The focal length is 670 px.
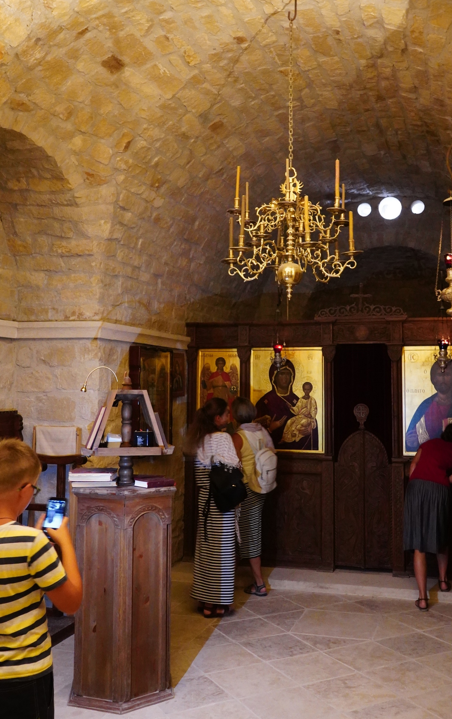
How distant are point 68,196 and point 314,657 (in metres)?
3.92

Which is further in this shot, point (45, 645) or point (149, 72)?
point (149, 72)

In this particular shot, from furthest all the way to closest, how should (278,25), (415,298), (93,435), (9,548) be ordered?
(415,298)
(278,25)
(93,435)
(9,548)

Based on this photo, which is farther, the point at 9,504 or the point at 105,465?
the point at 105,465

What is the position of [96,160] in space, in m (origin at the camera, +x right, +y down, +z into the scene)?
(-1.00, -1.54, 5.22)

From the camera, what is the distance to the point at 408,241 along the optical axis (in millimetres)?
9554

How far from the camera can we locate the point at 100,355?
5.69 m

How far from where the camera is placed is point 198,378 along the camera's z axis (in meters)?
7.53

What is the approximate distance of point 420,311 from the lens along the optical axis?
36.7ft

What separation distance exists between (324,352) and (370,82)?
104 inches

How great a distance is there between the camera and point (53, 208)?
5457 mm

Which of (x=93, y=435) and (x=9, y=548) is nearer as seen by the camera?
(x=9, y=548)

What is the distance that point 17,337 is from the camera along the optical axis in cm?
577

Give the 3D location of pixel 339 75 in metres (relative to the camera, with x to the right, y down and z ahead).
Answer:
(0.94, -2.35, 5.58)

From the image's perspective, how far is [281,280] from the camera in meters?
4.40

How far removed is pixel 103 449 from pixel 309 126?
4148 mm

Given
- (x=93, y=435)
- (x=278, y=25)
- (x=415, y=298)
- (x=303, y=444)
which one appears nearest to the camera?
(x=93, y=435)

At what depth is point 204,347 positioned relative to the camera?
24.6ft

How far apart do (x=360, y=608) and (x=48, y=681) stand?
4274 millimetres

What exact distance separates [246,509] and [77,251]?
273 centimetres

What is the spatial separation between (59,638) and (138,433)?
204 centimetres

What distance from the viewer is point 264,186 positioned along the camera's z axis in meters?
7.71

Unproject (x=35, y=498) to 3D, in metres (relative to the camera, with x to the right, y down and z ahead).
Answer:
(-1.63, 1.18, 5.74)
